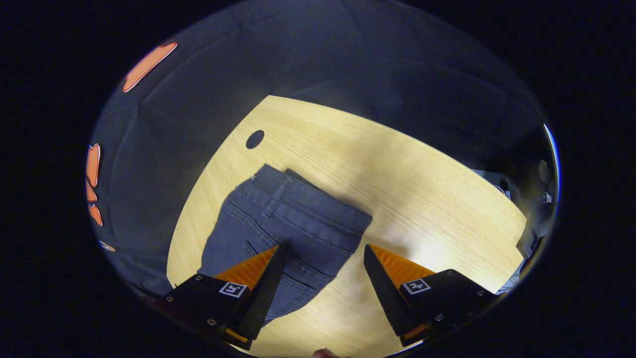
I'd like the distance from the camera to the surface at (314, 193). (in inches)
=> Maybe 8.4in.
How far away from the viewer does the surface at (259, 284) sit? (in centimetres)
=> The camera is 8.1cm from the surface at (259, 284).
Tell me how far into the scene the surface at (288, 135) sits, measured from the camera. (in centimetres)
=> Roughly 29.5cm.
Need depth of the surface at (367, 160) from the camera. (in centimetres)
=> I'd say 21.4cm.
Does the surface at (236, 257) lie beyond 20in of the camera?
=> no
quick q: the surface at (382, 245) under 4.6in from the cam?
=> no
